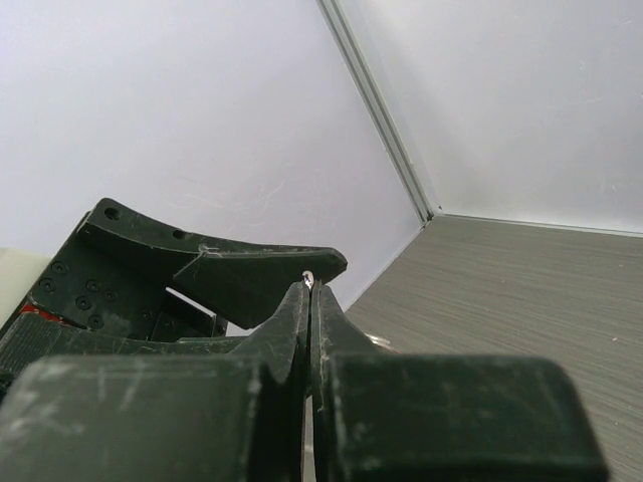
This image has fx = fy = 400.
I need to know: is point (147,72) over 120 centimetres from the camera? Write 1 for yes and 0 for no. 0
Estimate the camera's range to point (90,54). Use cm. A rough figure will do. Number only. 61
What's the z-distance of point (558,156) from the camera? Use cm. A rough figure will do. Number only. 68
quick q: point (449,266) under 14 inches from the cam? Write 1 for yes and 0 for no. 0
